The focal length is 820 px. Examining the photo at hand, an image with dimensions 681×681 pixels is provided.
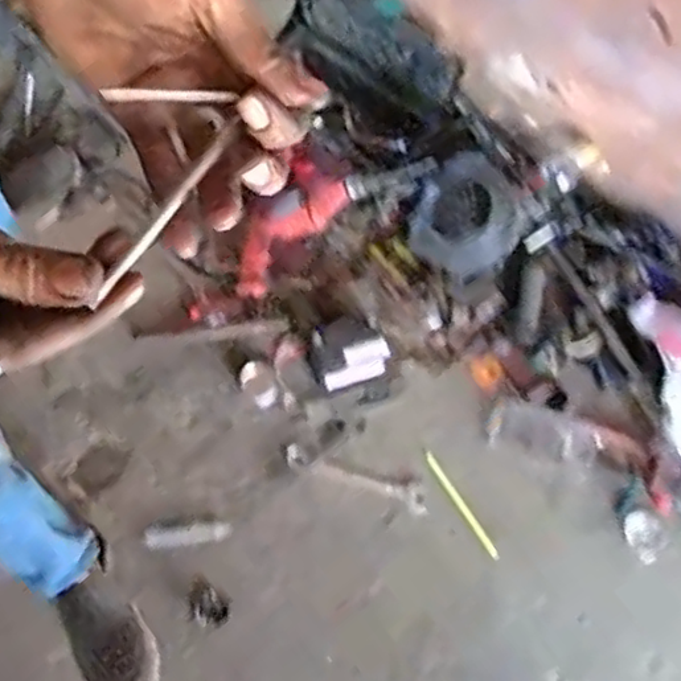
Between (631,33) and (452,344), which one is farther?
(452,344)

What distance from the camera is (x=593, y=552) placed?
1.269m

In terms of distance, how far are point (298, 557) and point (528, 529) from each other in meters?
0.351

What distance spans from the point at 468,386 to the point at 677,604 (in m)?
0.432

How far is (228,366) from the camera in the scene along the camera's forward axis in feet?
4.340

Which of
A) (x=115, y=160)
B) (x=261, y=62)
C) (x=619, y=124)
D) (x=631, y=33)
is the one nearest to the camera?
(x=261, y=62)

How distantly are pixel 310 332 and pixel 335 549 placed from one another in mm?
333

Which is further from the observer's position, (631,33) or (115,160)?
(115,160)

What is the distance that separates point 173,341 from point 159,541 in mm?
318

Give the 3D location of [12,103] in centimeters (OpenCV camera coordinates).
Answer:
(-57.8, -41.7, 139.1)

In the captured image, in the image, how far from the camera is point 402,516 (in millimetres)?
1250

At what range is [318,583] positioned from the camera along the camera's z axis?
1.245 metres

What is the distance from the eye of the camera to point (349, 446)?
128.8 cm

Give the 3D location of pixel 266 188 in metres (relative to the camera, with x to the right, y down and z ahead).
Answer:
(-0.032, -0.066, 0.353)

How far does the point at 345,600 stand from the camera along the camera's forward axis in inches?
48.67

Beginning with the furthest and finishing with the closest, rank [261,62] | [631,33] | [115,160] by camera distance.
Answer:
1. [115,160]
2. [631,33]
3. [261,62]

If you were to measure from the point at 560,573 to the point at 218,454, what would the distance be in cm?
54.6

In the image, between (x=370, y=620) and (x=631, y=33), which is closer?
(x=631, y=33)

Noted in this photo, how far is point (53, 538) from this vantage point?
959mm

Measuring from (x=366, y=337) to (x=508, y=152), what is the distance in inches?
15.32

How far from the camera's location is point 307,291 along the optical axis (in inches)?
51.47

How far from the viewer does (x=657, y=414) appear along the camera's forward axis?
4.168ft

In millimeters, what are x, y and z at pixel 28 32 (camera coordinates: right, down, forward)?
(-553, -546, 1398)
